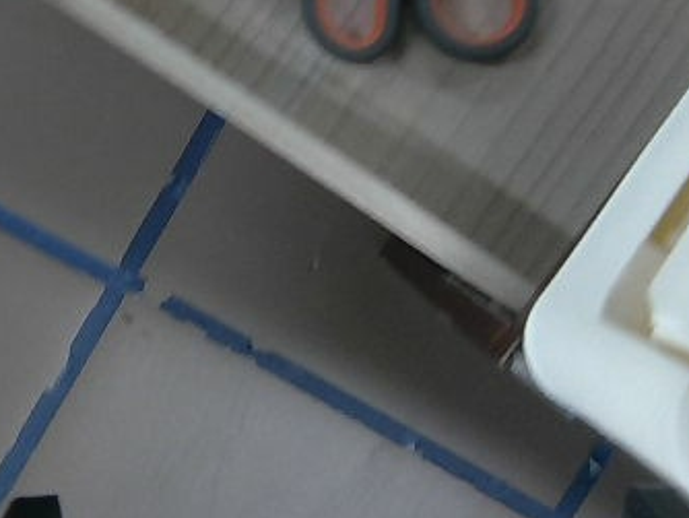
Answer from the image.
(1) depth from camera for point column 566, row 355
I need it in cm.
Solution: ~24.3 centimetres
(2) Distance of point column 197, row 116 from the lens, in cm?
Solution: ~43.3 centimetres
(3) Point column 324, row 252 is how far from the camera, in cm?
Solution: ~45.2 centimetres
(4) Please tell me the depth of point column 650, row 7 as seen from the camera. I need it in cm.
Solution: ~34.6 centimetres
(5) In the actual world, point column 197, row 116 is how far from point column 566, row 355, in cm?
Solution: ~24.3 centimetres
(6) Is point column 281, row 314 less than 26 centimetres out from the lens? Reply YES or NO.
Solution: NO
